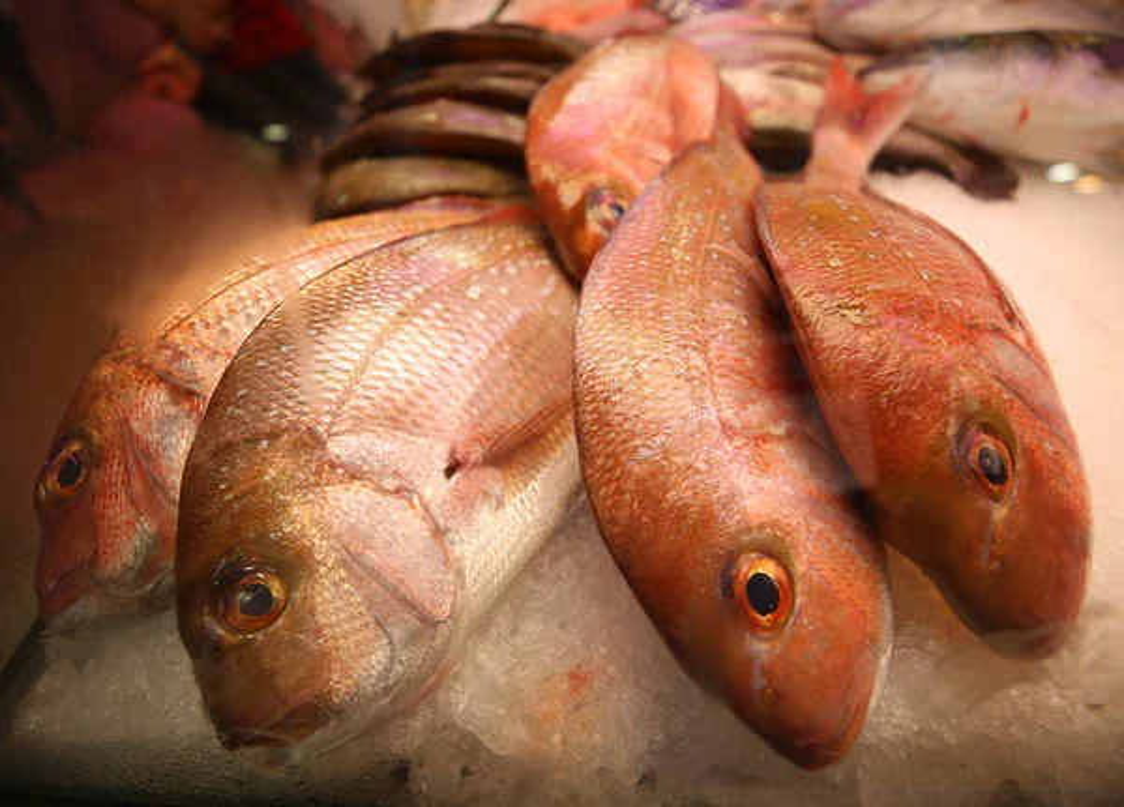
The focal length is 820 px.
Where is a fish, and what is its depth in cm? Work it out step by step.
Pixel: (727, 469)
Endpoints: (649, 188), (812, 766)
Apparent size = √((812 - 649)² + (766 - 188)²) = 601 px
Real size ≈ 25.0 cm
Distance = focal length × real size / apparent size = 820 × 25.0 / 601 = 34.1 cm
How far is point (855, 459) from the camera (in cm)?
34.1
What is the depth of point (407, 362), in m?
0.412
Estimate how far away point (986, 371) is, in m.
0.336
